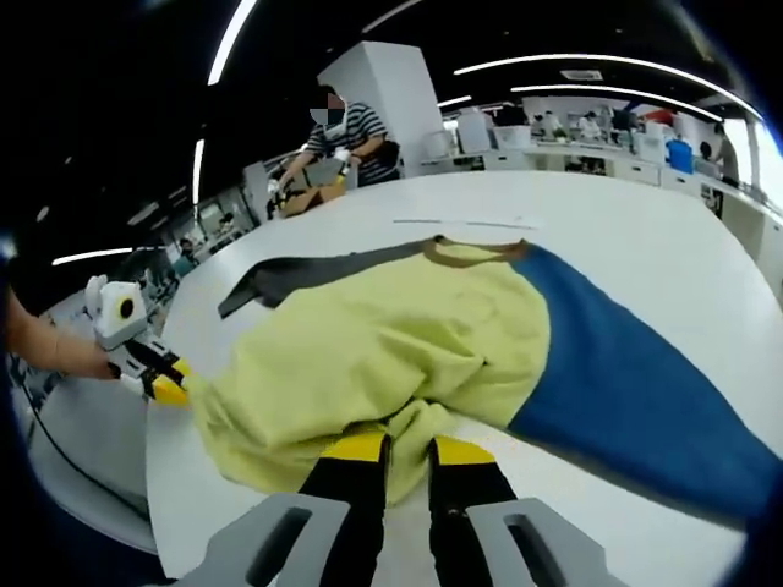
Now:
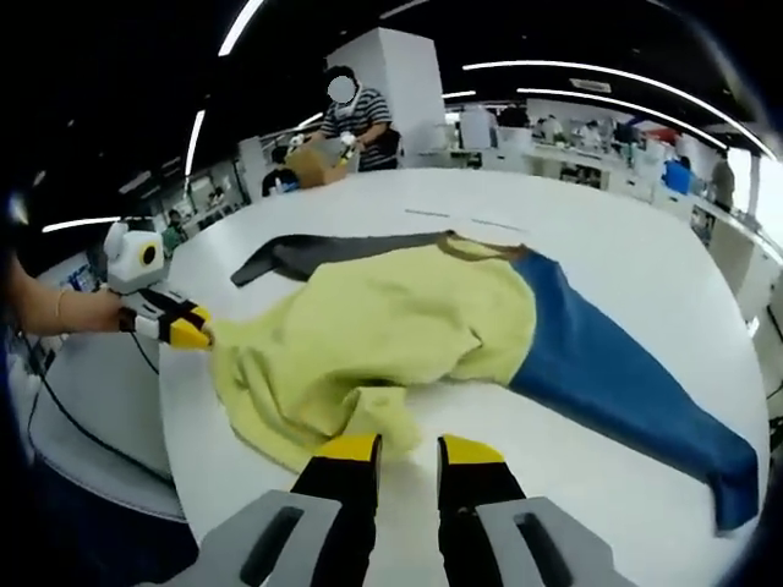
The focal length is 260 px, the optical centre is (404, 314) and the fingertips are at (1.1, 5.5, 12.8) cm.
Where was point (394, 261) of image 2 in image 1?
[375, 277]
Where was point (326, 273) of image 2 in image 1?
[297, 299]
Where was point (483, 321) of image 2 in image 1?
[483, 335]
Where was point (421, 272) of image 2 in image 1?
[405, 286]
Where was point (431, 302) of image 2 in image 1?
[416, 320]
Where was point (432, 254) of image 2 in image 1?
[418, 265]
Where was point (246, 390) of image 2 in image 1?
[225, 431]
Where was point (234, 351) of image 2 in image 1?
[211, 395]
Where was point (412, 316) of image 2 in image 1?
[396, 338]
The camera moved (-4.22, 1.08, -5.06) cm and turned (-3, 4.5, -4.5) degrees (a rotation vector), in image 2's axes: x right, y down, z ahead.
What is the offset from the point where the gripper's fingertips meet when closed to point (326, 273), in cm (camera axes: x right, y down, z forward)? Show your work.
Same point in image 1: (297, 299)
Lens distortion: small
With the camera's turn undone = (297, 299) rotated by (3, -4.5, 4.5) degrees = (274, 275)
Parallax in x = 274 − 326 = -52 px
Pixels from centre = 274 − 404 = -130 px
Depth = (focal length × move right − pixels from centre × move ahead) ÷ parallax = (260 × (-4.22) − (-130) × (-5.06)) ÷ (-52) = (-1097.2 − 657.8) ÷ (-52) = -1755 ÷ (-52) = 33.8 cm
Right of the camera ≈ -10.7 cm
Down from the camera ≈ -5.7 cm
Offset = (right, down, depth) − fingertips = (-10.7, -5.7, 33.8) − (1.1, 5.5, 12.8) = (-11.8, -11.2, 21.0) cm
Between the fingers? no
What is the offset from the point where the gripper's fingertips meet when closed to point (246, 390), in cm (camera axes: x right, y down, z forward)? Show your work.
Same point in image 1: (225, 431)
Lens distortion: too large to triangulate
Depth by eye ≈ 19.7 cm
Right of the camera ≈ -14.3 cm
Down from the camera ≈ 6.9 cm
Offset = (right, down, depth) − fingertips = (-14.3, 6.9, 19.7) − (1.1, 5.5, 12.8) = (-15.4, 1.4, 6.9) cm
Between the fingers? no
